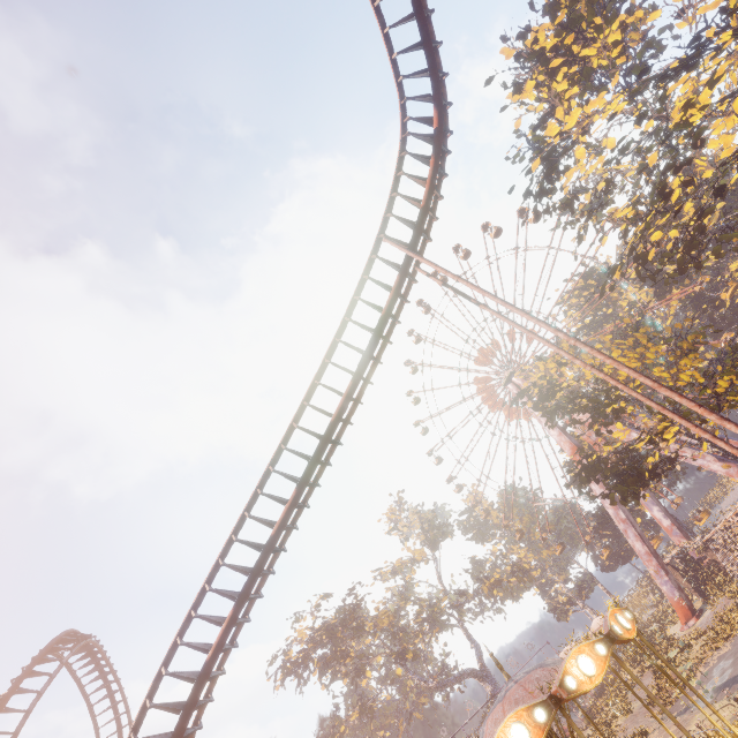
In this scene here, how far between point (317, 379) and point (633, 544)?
129ft

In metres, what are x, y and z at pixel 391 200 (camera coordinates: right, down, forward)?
(0.88, -6.59, 14.40)

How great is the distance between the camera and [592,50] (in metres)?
24.9

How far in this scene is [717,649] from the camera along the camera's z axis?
24.3 m

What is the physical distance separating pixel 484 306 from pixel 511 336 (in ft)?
135

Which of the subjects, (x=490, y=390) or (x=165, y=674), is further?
(x=490, y=390)

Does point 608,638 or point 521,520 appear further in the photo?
point 521,520

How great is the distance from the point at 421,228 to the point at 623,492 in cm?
2211

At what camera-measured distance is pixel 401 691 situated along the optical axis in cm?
6197

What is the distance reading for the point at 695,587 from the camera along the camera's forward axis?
3428cm

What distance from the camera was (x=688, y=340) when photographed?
23.6 m

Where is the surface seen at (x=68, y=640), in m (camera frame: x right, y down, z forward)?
(-19.59, 17.71, 24.06)

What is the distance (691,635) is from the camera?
2819 cm

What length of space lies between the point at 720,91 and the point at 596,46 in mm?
10928

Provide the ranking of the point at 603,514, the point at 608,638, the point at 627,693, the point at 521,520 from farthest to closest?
the point at 521,520 > the point at 603,514 > the point at 627,693 > the point at 608,638

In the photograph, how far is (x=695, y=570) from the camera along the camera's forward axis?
34156 mm

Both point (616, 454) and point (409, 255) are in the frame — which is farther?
point (616, 454)

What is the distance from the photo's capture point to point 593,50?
981 inches

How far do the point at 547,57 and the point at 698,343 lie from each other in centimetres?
2240

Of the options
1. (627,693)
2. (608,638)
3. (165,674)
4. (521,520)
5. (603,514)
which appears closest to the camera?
(608,638)

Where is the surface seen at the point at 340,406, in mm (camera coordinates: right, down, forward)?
(-1053, 1396, 13750)

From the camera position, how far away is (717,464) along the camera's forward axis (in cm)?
3062

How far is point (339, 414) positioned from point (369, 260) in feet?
19.8
